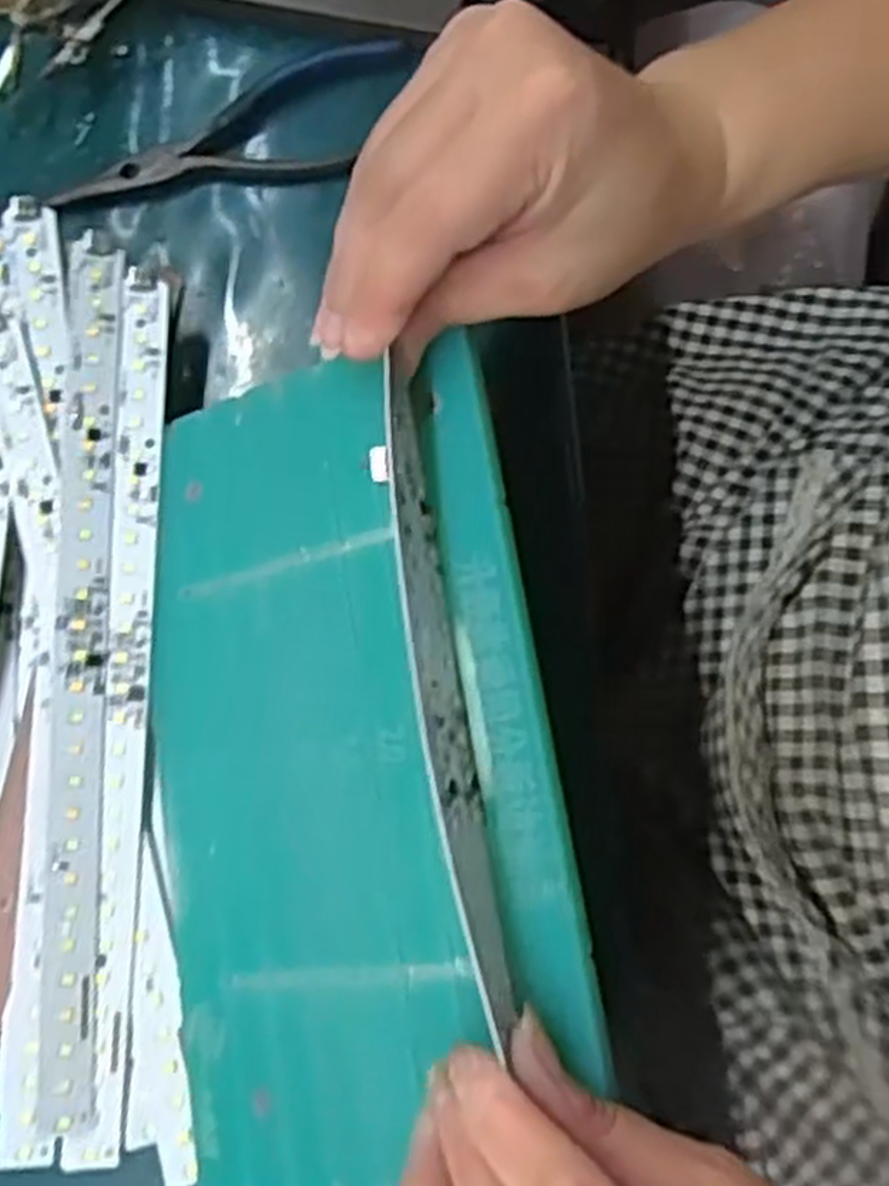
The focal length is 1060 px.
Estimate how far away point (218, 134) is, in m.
0.401
